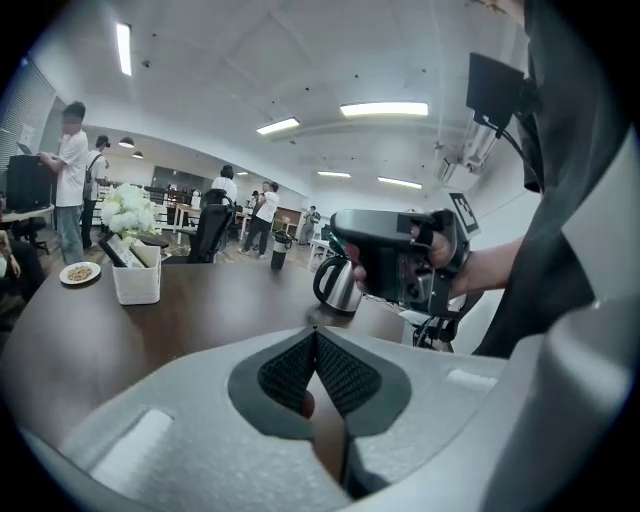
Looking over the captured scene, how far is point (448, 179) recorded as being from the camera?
8.204 feet

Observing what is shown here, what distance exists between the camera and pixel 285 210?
5.425m

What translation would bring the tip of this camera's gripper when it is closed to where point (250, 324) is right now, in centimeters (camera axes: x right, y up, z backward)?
(-18.7, -14.0, -26.1)

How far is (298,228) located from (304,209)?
81.2 cm

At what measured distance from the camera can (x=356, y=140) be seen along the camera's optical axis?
325.2 cm

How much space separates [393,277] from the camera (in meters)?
0.163

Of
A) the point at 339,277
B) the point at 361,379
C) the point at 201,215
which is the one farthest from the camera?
the point at 201,215

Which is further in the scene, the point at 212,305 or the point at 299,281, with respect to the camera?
the point at 299,281

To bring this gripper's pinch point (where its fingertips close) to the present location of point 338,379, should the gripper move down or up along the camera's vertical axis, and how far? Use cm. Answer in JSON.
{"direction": "down", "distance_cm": 2.5}

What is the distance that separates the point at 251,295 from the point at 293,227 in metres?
5.240

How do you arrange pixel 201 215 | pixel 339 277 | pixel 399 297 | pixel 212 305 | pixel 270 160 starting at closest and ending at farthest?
1. pixel 399 297
2. pixel 212 305
3. pixel 339 277
4. pixel 201 215
5. pixel 270 160

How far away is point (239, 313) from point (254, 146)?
519.3 cm

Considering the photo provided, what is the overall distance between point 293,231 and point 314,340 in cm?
565.6

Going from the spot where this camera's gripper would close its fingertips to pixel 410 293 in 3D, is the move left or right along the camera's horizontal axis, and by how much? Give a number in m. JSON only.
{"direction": "right", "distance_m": 0.096}

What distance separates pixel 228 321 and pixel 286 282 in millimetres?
369

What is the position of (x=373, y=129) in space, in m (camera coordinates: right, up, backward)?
(1.253, 2.736, -2.671)

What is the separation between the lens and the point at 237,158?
145.03 inches

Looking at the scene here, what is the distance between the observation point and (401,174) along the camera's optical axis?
157.47 inches

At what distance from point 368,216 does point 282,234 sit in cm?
71.5

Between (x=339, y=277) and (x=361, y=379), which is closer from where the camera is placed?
(x=361, y=379)

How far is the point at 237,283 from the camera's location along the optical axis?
560mm

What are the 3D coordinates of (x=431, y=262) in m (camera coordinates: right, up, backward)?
(0.127, -0.010, -0.144)

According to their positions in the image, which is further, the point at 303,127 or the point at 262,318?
the point at 303,127

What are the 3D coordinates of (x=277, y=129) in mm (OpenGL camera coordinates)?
(-838, 2669, -2667)

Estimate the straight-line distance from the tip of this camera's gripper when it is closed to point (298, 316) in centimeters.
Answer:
40.1

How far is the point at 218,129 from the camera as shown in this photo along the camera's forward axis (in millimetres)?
2877

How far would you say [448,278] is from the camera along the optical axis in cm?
13.6
